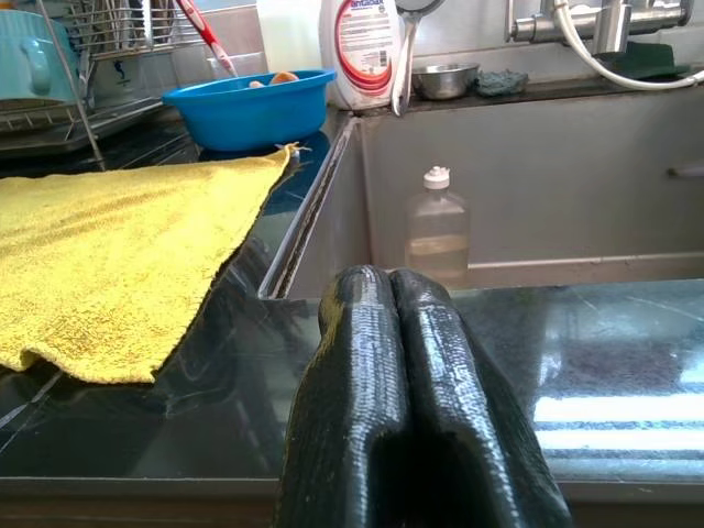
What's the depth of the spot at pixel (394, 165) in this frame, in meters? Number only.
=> 0.538
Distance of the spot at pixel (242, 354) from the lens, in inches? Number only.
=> 5.8
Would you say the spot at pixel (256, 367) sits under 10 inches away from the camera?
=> Yes
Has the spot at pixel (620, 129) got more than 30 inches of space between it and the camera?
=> No
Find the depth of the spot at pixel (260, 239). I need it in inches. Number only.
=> 9.0
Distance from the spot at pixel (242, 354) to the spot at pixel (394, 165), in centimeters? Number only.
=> 42.5
